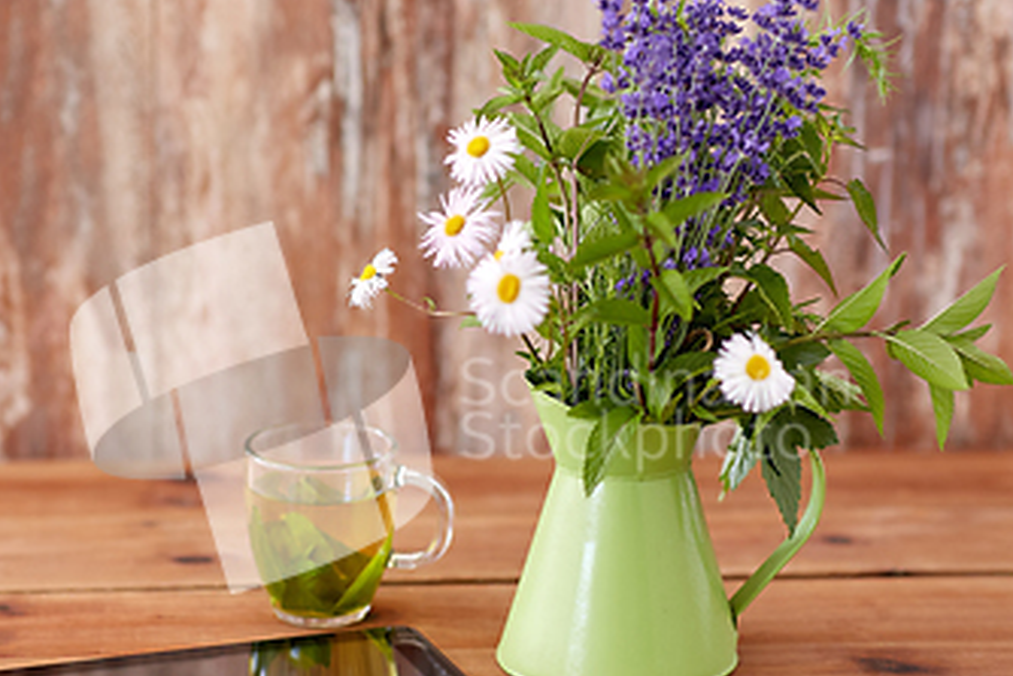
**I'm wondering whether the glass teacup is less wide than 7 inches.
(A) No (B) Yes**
B

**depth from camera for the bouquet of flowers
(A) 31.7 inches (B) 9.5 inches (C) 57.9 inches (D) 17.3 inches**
A

